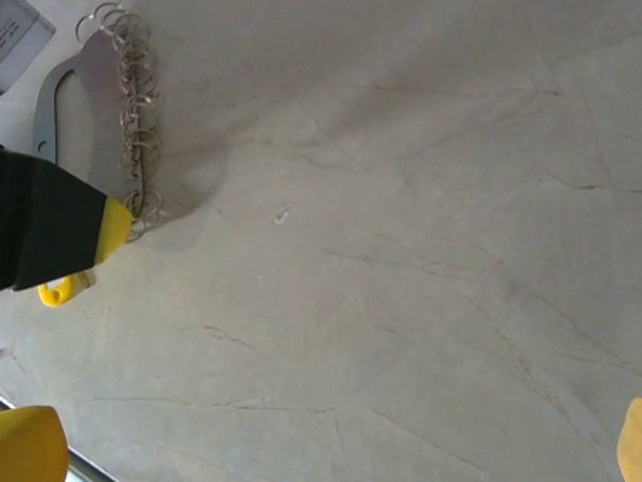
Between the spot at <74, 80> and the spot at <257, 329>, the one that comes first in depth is the spot at <257, 329>.
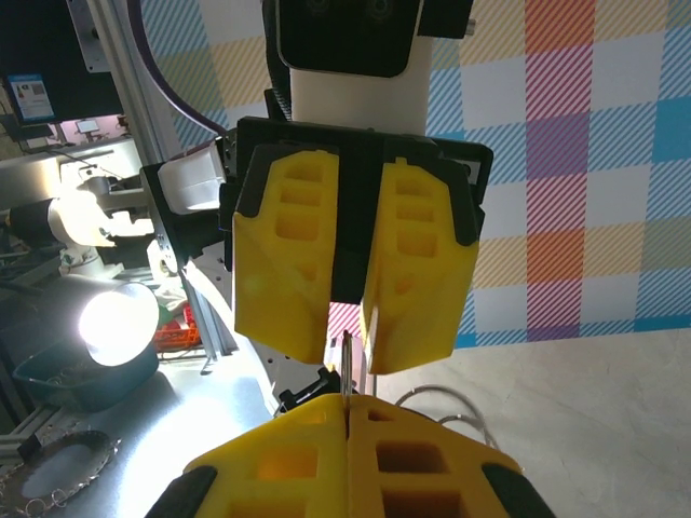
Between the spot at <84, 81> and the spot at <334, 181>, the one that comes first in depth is the spot at <334, 181>.
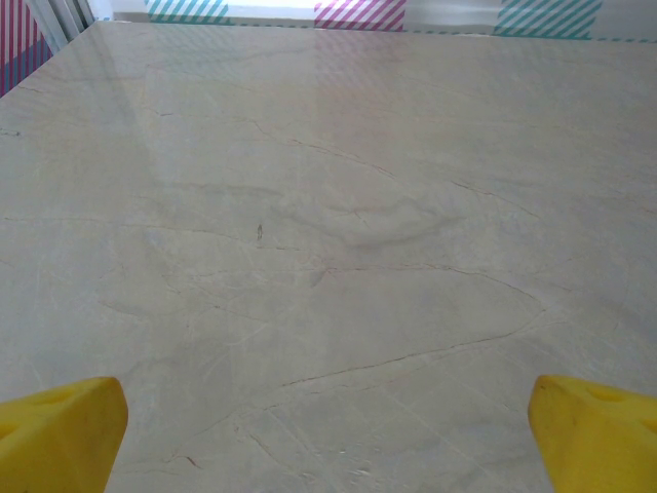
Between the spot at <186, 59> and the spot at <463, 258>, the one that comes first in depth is the spot at <463, 258>.
